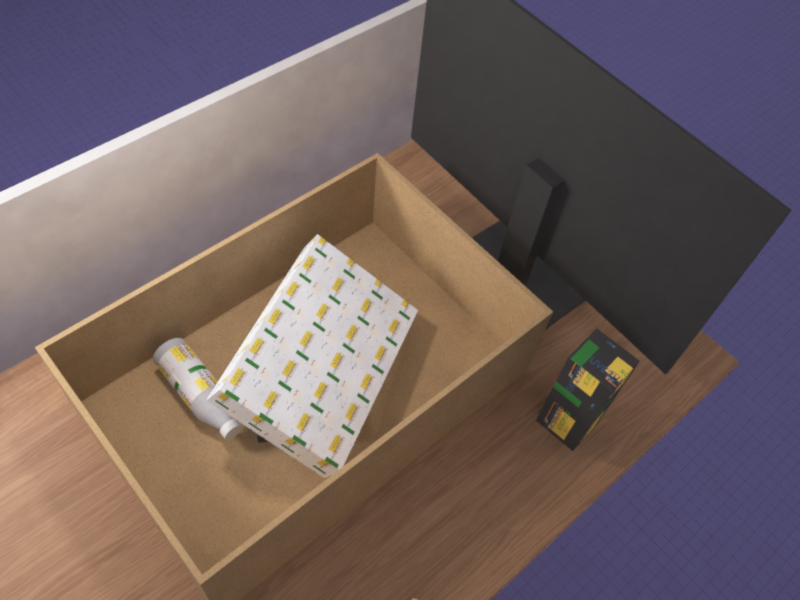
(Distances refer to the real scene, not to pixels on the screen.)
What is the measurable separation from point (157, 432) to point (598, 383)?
64.7cm

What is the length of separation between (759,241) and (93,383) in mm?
942

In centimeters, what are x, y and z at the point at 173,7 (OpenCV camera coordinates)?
(-89.0, -115.0, 301.2)

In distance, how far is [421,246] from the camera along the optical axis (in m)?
1.310

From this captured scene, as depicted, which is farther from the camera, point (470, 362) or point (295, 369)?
point (470, 362)

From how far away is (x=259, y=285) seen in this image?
128.9cm

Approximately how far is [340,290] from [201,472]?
33.7 centimetres

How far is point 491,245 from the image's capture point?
4.550ft

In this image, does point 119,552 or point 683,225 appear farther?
point 119,552

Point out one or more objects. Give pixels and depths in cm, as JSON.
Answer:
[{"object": "box", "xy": [316, 358], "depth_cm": 110.7}]

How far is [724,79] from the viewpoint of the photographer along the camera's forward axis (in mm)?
3013

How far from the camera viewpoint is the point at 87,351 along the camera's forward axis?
1096 millimetres

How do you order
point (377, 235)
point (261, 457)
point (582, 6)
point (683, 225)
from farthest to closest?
point (582, 6)
point (377, 235)
point (261, 457)
point (683, 225)

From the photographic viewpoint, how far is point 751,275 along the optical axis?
247.2 centimetres

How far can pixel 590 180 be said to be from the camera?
1.076 m

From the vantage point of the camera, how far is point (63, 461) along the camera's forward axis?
3.665 feet

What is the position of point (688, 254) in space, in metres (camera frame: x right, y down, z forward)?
(0.376, -0.059, 0.998)

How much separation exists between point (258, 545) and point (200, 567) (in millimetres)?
174
